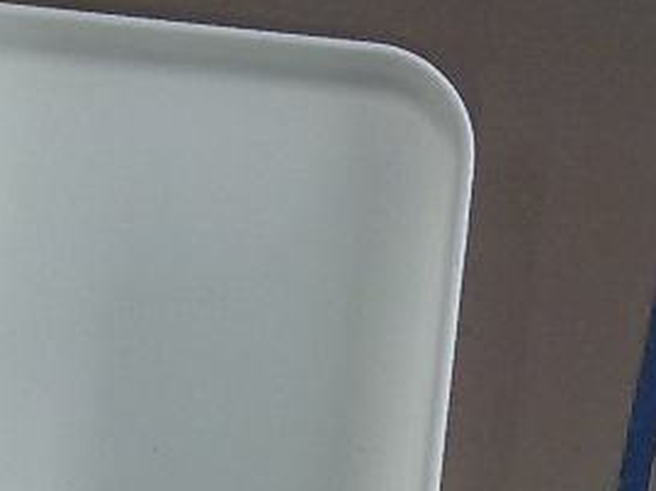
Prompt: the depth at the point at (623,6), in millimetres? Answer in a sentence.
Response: In camera coordinates, the point at (623,6) has a depth of 356 millimetres.

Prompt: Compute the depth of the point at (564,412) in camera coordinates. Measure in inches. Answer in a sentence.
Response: The z-distance from the camera to the point at (564,412) is 13.8 inches.

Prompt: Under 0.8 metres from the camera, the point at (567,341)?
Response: Yes

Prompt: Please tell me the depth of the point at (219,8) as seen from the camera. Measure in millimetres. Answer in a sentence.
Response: The point at (219,8) sits 373 millimetres from the camera.

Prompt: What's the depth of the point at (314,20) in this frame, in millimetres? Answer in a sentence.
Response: From the viewpoint of this photo, the point at (314,20) is 369 millimetres away.

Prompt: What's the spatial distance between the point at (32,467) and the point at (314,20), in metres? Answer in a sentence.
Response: As the crow flies, the point at (32,467) to the point at (314,20) is 0.169 metres.

